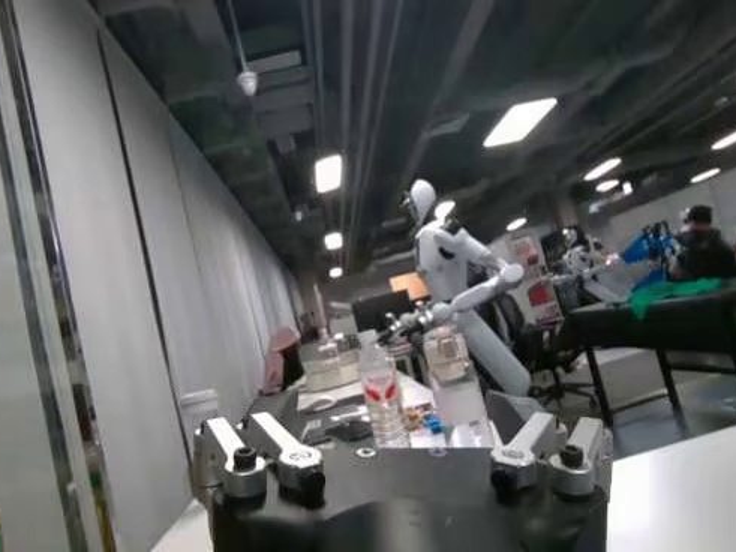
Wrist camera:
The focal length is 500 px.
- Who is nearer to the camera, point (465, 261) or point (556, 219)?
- Point (465, 261) is nearer the lens.
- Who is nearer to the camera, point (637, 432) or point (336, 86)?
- Point (637, 432) is nearer the lens.
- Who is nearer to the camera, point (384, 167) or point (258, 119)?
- Point (258, 119) is nearer the lens.
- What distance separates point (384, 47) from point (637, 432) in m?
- I'd say 3.41 m.
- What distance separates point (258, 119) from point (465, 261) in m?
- About 3.37 m apart.
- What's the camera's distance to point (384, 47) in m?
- Roughly 4.14 m from the viewpoint.
